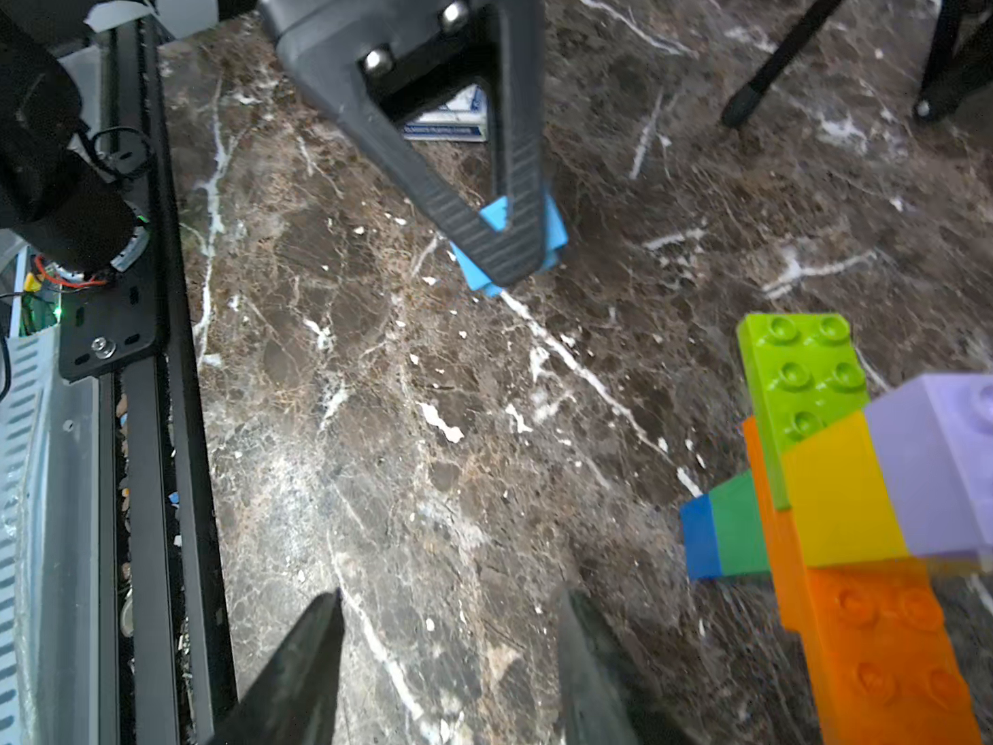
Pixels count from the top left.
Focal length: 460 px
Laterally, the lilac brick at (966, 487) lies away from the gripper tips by 10 centimetres right.
